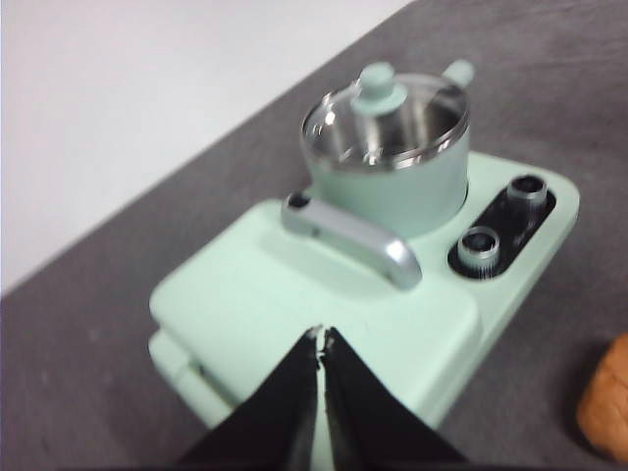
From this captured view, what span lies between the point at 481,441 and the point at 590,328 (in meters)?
0.14

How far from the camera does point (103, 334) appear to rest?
509 mm

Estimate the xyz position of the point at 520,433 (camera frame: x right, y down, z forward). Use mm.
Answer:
(148, 146, 332)

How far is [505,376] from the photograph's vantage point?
0.36 meters

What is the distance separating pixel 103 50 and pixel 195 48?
140 mm

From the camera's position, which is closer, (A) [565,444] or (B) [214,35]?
(A) [565,444]

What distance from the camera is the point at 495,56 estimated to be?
750 millimetres

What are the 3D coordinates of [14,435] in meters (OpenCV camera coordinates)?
(-0.302, 0.196, 0.436)

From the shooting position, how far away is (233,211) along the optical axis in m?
0.62

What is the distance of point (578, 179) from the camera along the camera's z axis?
0.50 metres

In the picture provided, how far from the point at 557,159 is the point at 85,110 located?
617mm

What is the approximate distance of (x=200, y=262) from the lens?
0.42 meters

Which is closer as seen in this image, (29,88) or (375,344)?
(375,344)

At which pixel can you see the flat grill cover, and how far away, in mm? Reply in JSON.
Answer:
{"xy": [294, 295], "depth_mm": 364}

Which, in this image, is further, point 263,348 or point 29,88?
point 29,88

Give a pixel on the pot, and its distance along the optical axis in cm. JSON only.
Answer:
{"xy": [402, 191], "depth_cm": 38.0}

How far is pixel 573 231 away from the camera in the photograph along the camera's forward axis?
1.485 feet

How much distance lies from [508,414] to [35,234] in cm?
62.4

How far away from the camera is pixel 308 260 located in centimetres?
39.0
